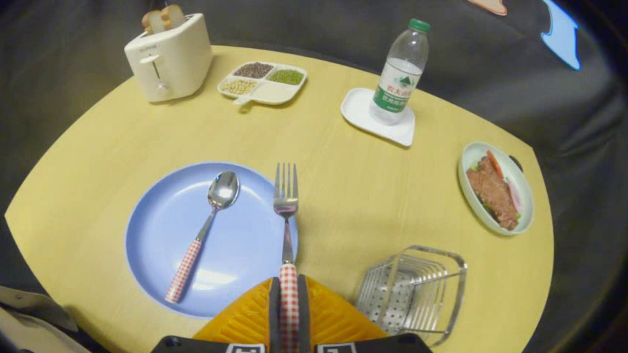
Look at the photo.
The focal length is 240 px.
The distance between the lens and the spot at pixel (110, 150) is 32.3 cm.
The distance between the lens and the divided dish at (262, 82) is 42.8 cm.
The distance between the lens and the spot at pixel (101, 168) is 30.0 cm.
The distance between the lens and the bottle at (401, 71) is 31.7 cm.
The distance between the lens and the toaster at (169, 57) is 31.2 cm.
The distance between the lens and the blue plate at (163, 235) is 24.7 cm.
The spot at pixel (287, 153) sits 35.1 cm from the camera.
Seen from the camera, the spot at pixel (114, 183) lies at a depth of 28.8 cm.
